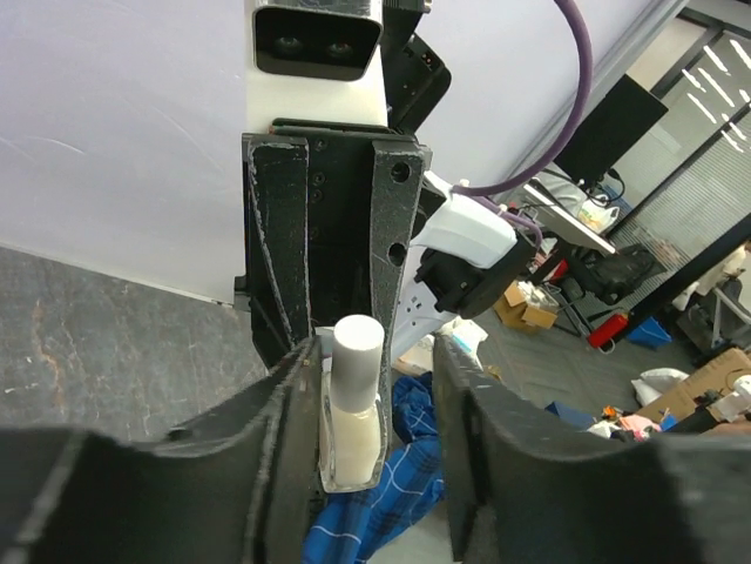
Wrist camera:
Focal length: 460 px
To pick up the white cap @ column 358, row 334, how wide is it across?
~1.5 cm
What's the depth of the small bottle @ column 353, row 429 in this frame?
~15.4 cm
